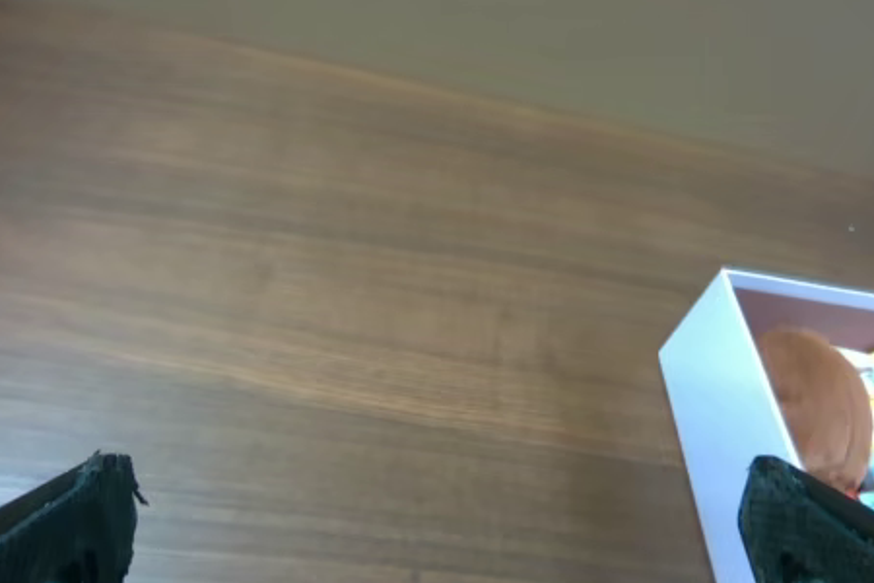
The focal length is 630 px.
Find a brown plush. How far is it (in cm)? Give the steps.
Position in the image: (814, 377)
Endpoints: (796, 329), (856, 487)
Size in pixels = sqrt((856 - 796)^2 + (487 - 329)^2) = 169 px
True size: about 9.3 cm
Depth = focal length * true size / size in pixels = 630 * 9.3 / 169 = 34.7 cm
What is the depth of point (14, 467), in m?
0.318
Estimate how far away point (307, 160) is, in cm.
52.3
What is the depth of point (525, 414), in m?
0.394
